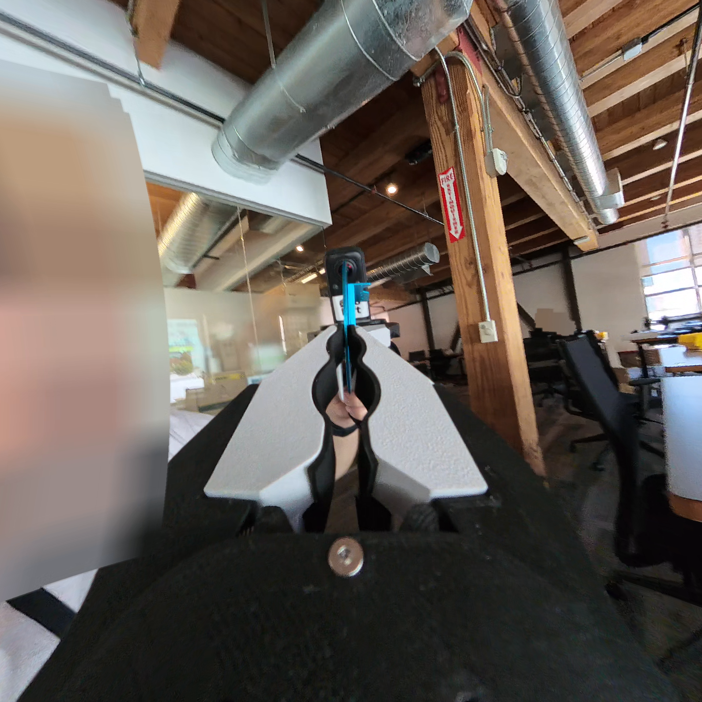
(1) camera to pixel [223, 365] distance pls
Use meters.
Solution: I'd say 2.143 m.
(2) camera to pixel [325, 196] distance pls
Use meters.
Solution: I'd say 2.946 m.
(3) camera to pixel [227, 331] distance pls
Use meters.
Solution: I'd say 2.195 m.
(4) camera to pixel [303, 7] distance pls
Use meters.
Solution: I'd say 1.988 m.
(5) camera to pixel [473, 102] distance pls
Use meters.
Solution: I'd say 1.759 m.
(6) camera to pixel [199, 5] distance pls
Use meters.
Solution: I'd say 1.904 m.
